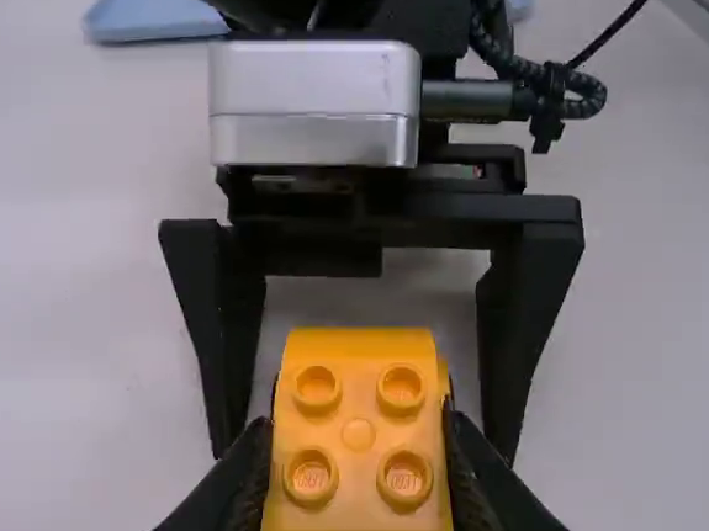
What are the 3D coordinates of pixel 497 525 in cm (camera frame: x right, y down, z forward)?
(1.7, 3.1, 5.8)

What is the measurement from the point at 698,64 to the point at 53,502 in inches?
17.86

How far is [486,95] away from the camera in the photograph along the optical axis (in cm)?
11.8

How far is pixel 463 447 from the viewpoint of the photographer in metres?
0.077

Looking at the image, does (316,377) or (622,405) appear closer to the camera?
(316,377)

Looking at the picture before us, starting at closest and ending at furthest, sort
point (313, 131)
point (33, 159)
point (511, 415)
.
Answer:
point (313, 131), point (511, 415), point (33, 159)

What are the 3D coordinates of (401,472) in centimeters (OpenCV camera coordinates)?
(0.8, 3.6, 8.4)

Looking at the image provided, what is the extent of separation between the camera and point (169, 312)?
0.707 ft

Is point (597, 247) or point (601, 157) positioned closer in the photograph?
point (597, 247)

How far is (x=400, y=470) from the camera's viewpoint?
0.084 meters

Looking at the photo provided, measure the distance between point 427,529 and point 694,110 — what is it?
337 mm

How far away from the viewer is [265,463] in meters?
0.079

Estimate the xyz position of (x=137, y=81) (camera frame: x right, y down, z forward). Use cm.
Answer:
(-16.3, -13.8, 36.0)

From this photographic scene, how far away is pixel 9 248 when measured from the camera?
9.77 inches

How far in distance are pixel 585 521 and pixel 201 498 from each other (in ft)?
0.459

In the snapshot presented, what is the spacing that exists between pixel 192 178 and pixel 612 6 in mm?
387

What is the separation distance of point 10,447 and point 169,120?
221mm

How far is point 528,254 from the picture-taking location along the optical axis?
0.141 meters

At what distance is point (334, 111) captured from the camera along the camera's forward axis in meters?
0.093

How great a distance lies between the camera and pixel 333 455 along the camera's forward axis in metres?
0.085

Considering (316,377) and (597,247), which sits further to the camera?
(597,247)

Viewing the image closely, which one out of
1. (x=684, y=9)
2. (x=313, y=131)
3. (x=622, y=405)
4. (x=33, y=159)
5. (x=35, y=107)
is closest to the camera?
(x=313, y=131)

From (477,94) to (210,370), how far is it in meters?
0.111
